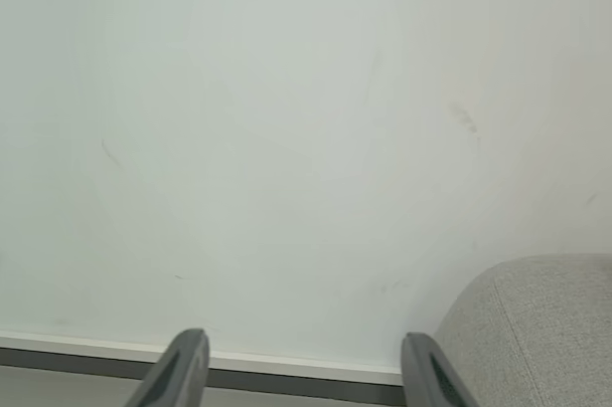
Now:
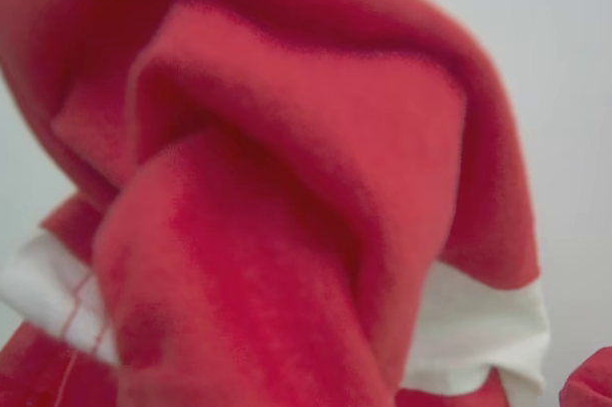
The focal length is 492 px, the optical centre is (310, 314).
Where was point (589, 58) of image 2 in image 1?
out of view
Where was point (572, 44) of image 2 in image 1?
out of view
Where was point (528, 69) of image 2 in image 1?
out of view
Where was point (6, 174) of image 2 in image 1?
out of view
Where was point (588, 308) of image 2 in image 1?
out of view
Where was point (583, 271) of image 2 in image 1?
out of view
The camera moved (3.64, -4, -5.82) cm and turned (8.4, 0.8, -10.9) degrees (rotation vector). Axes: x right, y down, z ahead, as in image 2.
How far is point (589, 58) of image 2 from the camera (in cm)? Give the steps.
In image 1: out of view, so can't triangulate
Estimated depth ≈ 51.0 cm
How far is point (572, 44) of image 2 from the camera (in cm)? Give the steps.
In image 1: out of view, so can't triangulate
Estimated depth ≈ 50.9 cm
